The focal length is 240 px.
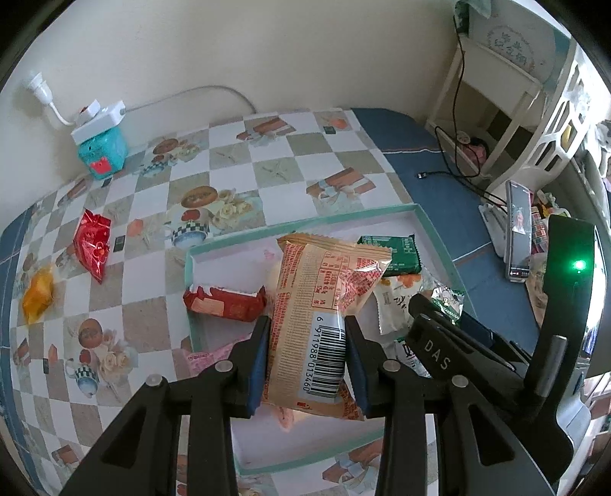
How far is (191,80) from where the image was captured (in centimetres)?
28.2

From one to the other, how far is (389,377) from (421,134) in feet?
1.75

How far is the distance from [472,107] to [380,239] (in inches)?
25.54

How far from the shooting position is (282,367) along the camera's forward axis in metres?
0.10

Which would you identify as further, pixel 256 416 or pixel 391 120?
pixel 391 120

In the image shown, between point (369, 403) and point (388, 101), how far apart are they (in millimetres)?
593

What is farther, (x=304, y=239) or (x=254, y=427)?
(x=254, y=427)

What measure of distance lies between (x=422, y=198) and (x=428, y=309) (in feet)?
0.78

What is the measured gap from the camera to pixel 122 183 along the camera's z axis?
0.30 metres

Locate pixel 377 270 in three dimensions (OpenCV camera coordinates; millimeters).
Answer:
(38, 4, 118)

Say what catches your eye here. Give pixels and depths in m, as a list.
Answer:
- long orange packet (317,305): 0.105 m

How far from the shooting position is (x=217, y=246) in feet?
0.77

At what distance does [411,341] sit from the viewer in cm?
11.7

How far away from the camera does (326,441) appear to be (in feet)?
0.58

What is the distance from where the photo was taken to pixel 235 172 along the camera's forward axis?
1.031ft

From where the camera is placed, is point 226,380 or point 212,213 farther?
point 212,213

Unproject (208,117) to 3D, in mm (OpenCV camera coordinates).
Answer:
(-186, -280, 364)

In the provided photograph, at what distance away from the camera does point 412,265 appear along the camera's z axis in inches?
9.45
